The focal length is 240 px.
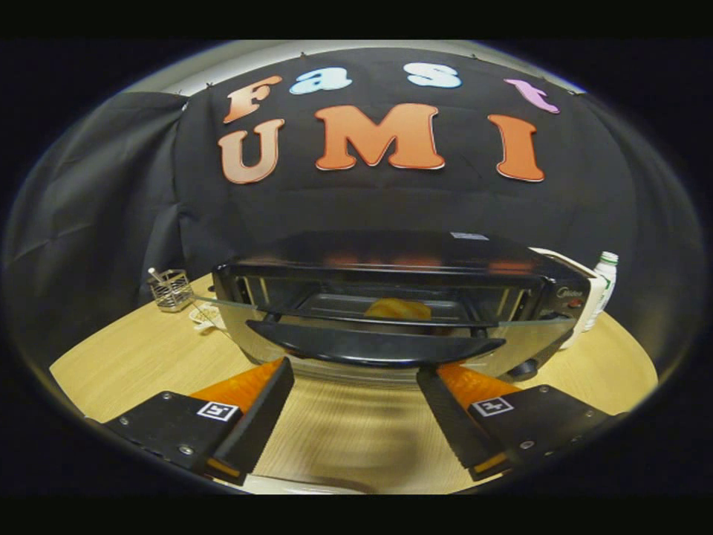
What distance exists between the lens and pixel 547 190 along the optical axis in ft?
1.706

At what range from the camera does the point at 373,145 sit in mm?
606

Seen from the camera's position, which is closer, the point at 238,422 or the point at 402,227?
the point at 238,422

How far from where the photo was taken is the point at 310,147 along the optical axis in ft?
2.113

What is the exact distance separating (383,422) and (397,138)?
2.357ft

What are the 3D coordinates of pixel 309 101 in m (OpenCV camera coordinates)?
(-0.146, -0.610, 0.586)

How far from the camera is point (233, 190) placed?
755 millimetres

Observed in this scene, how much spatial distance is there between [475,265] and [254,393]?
0.636 feet

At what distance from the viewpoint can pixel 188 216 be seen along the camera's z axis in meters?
0.798

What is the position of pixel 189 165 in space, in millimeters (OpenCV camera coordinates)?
(-669, -485, 725)

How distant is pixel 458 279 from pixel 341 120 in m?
0.670

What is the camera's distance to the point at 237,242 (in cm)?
82.9

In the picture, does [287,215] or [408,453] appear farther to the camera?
[287,215]

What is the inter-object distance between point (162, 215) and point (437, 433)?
1.113 metres

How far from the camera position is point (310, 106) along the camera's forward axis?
59.2 cm

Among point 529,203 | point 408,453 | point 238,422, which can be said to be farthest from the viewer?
point 529,203

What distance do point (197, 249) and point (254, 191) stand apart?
0.386 meters

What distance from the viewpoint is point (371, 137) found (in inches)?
23.49

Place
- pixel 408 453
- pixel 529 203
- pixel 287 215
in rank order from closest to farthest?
pixel 408 453 → pixel 529 203 → pixel 287 215

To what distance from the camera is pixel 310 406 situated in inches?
9.53

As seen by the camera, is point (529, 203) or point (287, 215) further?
point (287, 215)

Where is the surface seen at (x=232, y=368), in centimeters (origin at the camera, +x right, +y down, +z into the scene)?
(-18.5, 17.1, 29.7)

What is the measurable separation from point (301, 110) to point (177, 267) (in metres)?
0.832
